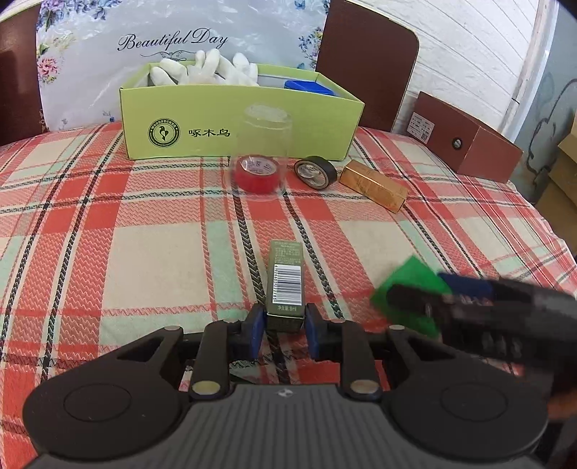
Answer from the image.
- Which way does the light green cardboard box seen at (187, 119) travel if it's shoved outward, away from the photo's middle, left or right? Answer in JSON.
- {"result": "left"}
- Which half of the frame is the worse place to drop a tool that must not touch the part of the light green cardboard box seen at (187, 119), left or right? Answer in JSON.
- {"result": "left"}
